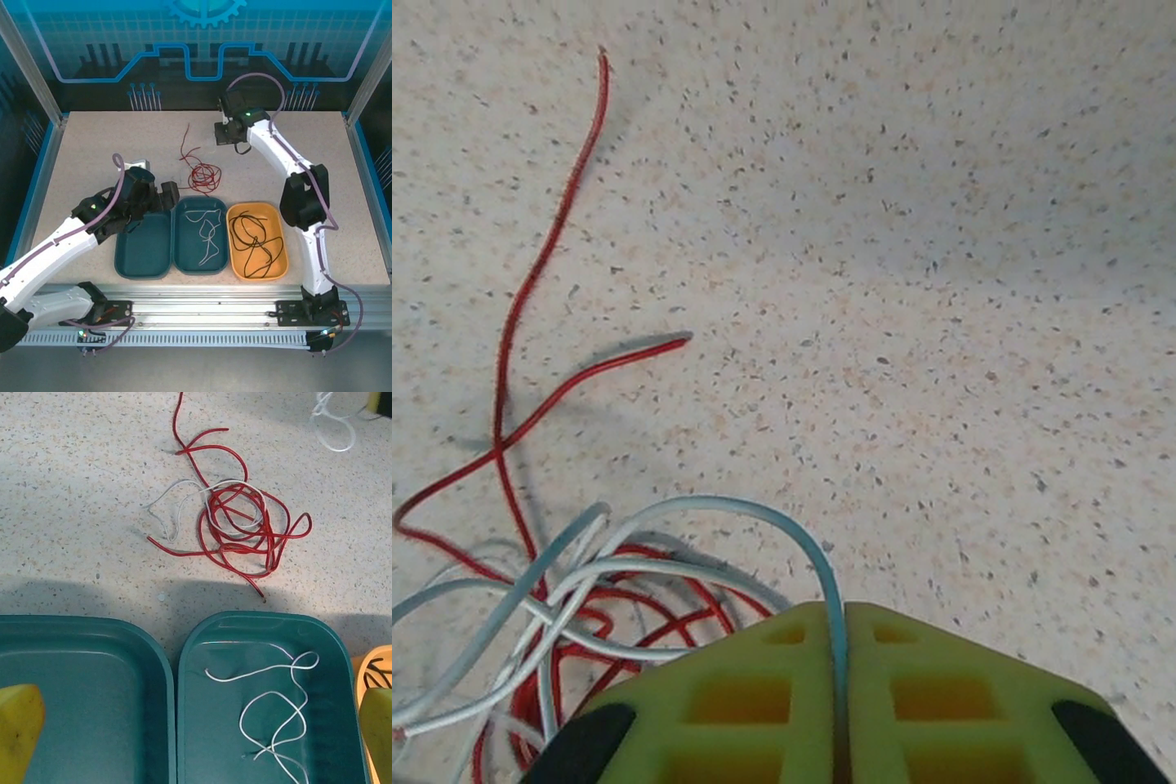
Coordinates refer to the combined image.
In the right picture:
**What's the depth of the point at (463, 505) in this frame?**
0.250 meters.

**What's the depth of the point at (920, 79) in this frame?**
0.248 meters.

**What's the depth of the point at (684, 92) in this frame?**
0.263 meters.

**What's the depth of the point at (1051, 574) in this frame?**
0.213 meters.

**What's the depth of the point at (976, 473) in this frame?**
0.222 meters.

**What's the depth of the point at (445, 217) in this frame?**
0.271 meters.

